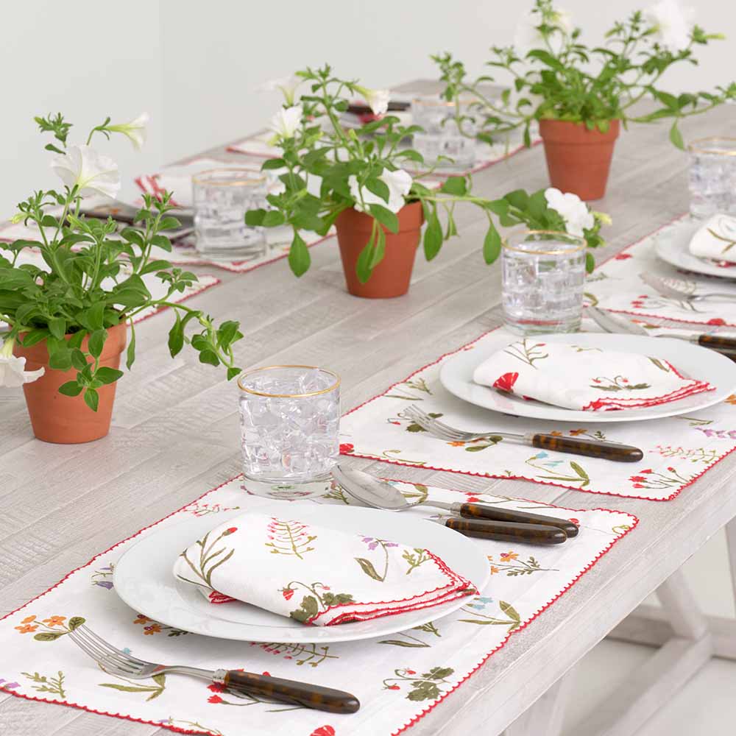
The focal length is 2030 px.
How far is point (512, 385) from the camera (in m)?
1.750
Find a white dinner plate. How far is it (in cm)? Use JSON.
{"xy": [266, 625], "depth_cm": 134.2}
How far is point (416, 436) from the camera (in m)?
1.736
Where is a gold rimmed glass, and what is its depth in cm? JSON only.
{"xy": [289, 430], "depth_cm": 159.9}
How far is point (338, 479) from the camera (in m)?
1.592
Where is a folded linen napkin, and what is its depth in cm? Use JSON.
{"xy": [315, 570], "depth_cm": 137.4}
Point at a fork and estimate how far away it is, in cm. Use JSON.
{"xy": [216, 677], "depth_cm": 130.7}
